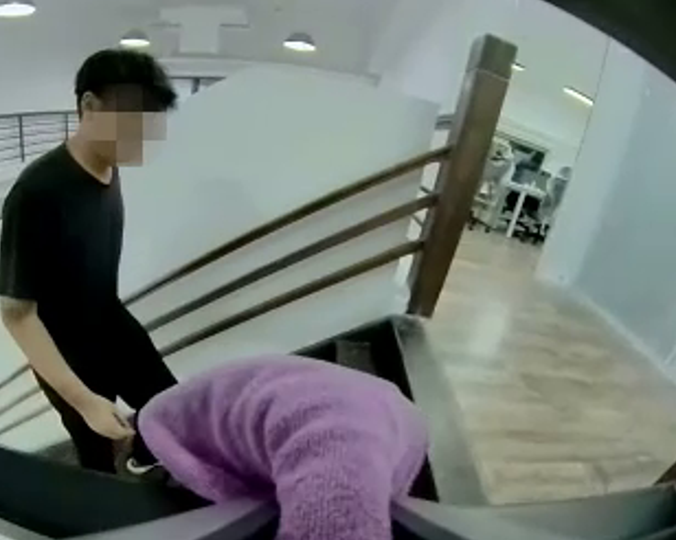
* **camera depth of the spot at [249, 183] (m):** 1.45
* **the spot at [606, 481] z-depth (m):** 0.76
* **measured depth of the spot at [303, 42] (m):** 4.95
* **range the spot at [584, 207] to the spot at [249, 183] (m):** 2.68
* **greater camera distance (the spot at [216, 77], the spot at [139, 251]):** spot at [216, 77]
* **farther one between the spot at [584, 207] and the spot at [635, 279]:** spot at [584, 207]
* **direct distance the spot at [635, 279]–the spot at [216, 77] (m):** 7.90
